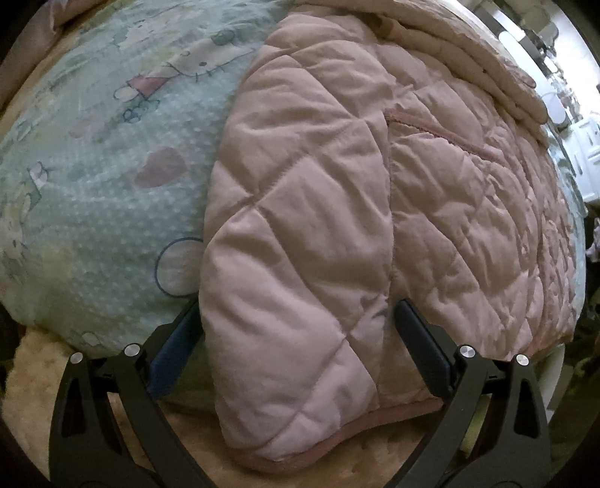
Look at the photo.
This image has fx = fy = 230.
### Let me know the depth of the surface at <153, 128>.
0.11 m.

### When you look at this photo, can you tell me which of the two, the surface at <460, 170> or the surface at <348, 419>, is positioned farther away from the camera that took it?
The surface at <460, 170>.

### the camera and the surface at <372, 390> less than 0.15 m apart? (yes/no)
Yes.

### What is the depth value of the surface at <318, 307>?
0.08 m.

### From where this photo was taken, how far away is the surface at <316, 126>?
0.10 m.

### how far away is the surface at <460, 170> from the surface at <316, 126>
0.09 m.

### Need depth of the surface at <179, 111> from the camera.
0.12 m.

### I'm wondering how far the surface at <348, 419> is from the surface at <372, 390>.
0.02 m.

